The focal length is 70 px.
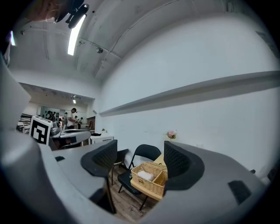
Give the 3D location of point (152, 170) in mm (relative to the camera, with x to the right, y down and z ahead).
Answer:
(87, 410, 356)

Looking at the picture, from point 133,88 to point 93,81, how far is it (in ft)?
8.88

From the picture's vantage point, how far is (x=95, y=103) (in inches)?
101.59

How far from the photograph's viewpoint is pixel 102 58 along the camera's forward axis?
5.879 feet

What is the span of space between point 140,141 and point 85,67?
3.47 m

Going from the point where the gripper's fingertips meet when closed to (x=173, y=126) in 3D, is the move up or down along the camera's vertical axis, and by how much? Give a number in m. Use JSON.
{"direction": "down", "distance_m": 0.142}

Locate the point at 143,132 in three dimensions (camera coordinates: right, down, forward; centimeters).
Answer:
(5.8, 36.0, 105.4)

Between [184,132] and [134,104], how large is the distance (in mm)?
924

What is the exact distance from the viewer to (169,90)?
27.43 inches

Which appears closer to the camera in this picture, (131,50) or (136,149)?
(136,149)

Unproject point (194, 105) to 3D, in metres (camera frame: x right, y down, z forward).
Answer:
(0.610, -0.059, 0.619)

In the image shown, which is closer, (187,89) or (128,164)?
(187,89)

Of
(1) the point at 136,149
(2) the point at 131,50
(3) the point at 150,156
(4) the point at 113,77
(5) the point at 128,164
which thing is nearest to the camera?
(3) the point at 150,156

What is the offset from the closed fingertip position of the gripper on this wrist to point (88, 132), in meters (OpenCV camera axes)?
(-0.169, 0.023, 0.079)

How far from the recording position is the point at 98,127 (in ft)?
8.04

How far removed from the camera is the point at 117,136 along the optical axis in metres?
1.54

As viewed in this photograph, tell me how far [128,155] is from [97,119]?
212.3cm

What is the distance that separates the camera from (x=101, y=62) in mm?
1755

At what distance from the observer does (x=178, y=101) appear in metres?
0.75

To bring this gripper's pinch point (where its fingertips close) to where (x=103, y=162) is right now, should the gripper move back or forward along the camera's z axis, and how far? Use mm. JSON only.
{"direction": "back", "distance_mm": 51}

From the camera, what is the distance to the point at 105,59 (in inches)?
65.31

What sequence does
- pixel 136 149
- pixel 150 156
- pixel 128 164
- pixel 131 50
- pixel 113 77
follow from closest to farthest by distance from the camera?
pixel 150 156, pixel 136 149, pixel 128 164, pixel 131 50, pixel 113 77

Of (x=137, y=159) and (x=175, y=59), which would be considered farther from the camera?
(x=137, y=159)

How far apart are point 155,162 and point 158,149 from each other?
0.26 meters

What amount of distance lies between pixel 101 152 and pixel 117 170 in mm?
1748

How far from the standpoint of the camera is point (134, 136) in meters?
1.18

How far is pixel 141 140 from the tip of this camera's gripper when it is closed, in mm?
1041
